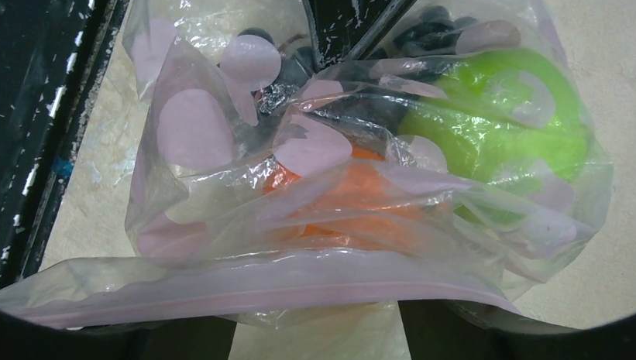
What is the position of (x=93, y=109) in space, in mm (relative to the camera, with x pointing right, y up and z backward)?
(-126, 40, -189)

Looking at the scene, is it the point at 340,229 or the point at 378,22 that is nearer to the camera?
the point at 340,229

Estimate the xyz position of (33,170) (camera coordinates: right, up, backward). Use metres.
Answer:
(-0.157, 0.005, -0.186)

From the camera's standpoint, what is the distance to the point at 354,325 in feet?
0.662

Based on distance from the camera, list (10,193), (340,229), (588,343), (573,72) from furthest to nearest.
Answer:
(573,72), (10,193), (340,229), (588,343)

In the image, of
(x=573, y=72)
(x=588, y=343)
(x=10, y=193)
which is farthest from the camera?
(x=573, y=72)

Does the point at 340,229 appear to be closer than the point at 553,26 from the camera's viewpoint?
Yes

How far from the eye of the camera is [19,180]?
185 millimetres

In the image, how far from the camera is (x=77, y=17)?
0.185 meters

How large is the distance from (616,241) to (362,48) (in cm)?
20.9

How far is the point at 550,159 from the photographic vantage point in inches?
4.72

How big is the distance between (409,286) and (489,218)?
0.043 m

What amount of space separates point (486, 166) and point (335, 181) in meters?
0.057

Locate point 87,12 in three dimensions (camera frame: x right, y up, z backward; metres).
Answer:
(-0.127, 0.092, -0.185)

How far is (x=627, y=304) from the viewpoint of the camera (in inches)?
8.37

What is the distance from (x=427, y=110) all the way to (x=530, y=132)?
0.039m

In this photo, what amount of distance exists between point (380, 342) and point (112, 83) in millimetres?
218

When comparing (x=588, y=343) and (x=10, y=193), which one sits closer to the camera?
(x=588, y=343)

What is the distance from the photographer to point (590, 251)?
210 mm

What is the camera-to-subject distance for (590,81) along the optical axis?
8.12 inches

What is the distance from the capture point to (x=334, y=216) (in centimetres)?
10.3

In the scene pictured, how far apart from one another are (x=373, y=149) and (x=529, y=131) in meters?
0.058

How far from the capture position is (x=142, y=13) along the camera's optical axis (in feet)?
0.609
